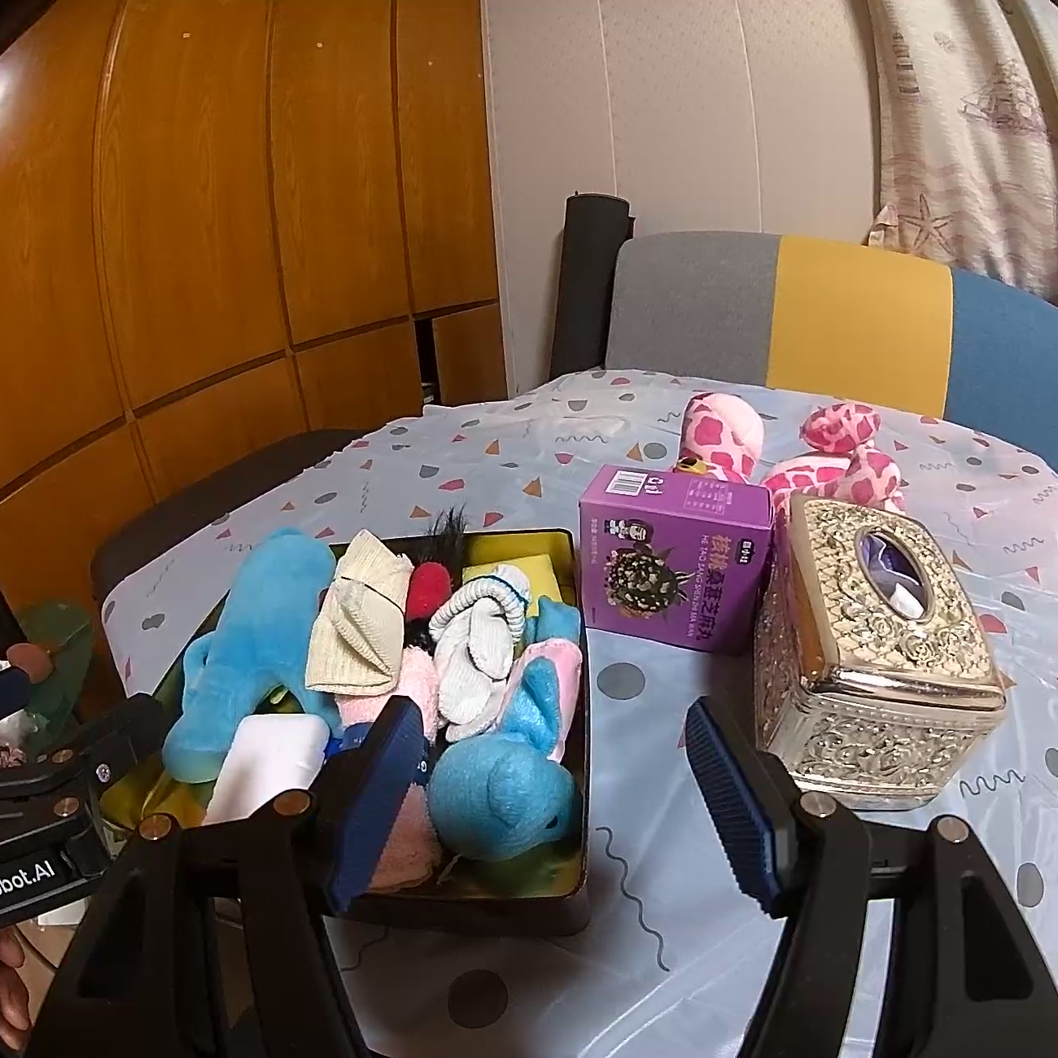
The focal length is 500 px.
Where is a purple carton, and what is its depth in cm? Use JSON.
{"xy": [671, 562], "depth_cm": 29.9}
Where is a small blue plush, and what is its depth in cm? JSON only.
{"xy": [500, 782], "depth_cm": 18.1}
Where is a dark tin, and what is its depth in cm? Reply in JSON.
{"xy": [585, 733], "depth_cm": 21.8}
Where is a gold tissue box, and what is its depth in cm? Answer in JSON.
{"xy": [874, 652], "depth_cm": 17.9}
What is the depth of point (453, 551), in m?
0.35
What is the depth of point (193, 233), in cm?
59.1
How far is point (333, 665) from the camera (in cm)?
21.6
